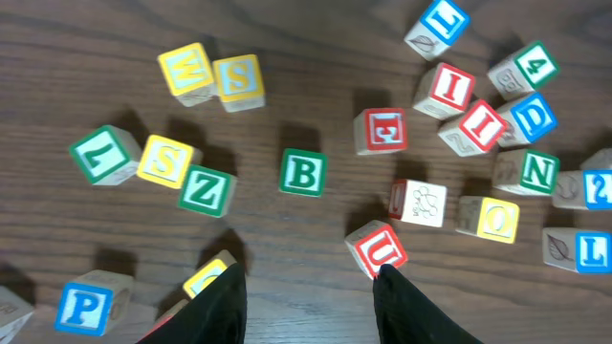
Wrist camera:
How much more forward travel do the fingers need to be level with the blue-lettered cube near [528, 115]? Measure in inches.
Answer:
about 6.3 in
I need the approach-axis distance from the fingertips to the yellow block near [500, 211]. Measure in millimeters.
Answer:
about 121 mm
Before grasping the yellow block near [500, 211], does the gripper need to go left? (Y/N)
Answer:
N
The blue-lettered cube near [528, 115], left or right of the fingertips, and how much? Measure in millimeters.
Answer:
168 mm to the right
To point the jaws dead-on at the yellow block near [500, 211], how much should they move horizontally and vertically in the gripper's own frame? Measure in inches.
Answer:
5.6 in to the right, 2.1 in down
